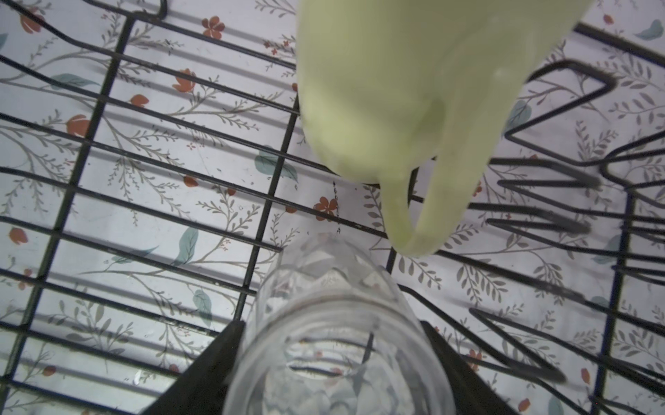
The remaining forward travel before the fingers are even with the rack located at [541, 374] is 36 mm.
Pointing the fingers straight at the rack located at [541, 374] calls for a shift of 150 mm right and 88 mm down.
